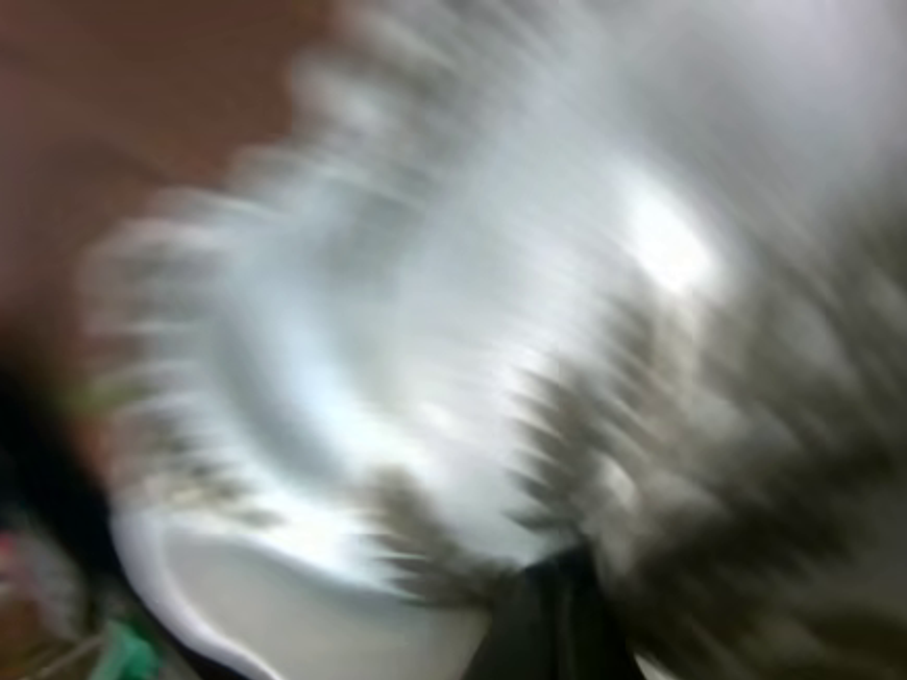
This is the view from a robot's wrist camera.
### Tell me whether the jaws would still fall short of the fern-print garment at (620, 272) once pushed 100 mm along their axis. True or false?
False

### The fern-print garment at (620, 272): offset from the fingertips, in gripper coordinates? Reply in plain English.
Using the gripper's own axes, the move from the fingertips to the fern-print garment at (620, 272) is 14 mm right, 30 mm up and 70 mm forward.

